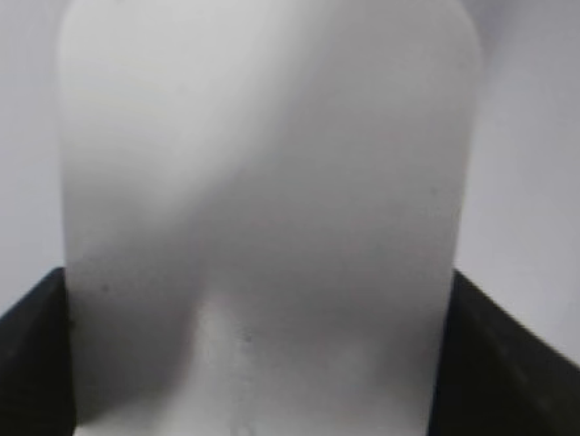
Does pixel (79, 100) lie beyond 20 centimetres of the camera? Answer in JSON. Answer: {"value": false}
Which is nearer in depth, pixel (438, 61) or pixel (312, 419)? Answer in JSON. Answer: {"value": "pixel (438, 61)"}
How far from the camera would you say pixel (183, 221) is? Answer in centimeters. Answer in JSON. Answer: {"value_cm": 10.1}
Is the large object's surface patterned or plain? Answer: Mostly plain, with small specks
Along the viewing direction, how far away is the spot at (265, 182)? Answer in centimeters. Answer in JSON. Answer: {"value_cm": 9.8}
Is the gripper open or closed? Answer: The gripper looks open, with its dark fingers apart on either side of the pale object.
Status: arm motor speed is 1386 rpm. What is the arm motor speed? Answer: The arm motor speed is 1386 rpm.
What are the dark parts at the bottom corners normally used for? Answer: They look like gripper fingers, which are used for grasping and holding objects.
